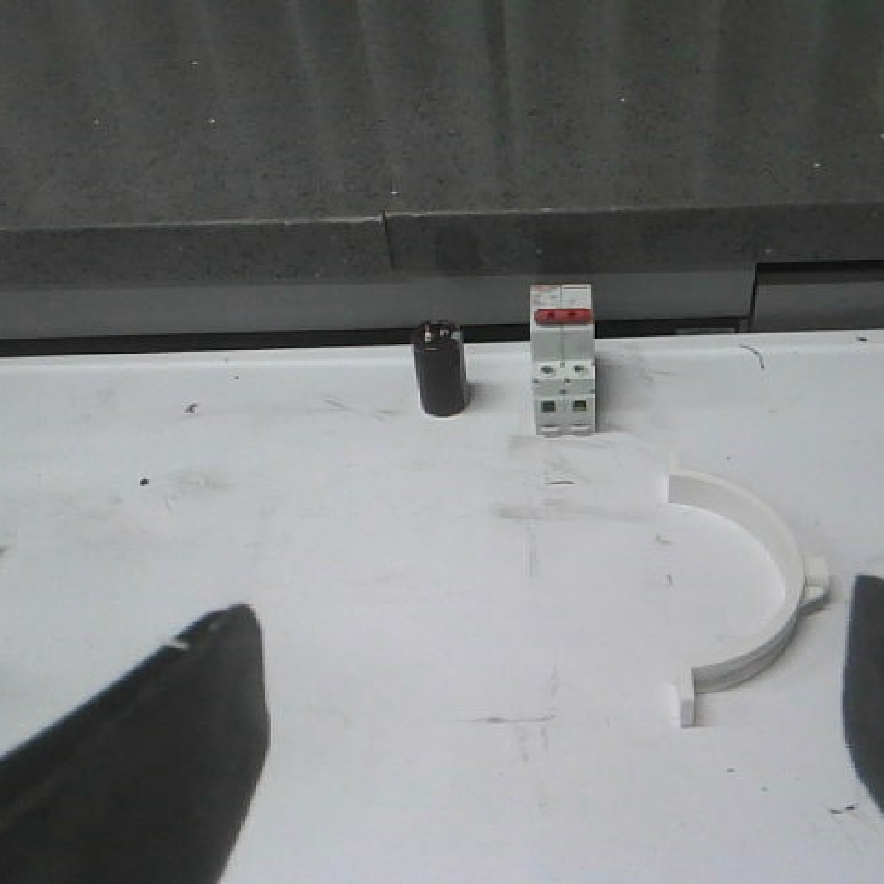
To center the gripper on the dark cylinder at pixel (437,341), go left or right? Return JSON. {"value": "left"}
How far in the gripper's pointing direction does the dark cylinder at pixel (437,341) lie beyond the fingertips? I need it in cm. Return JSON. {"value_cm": 39.5}
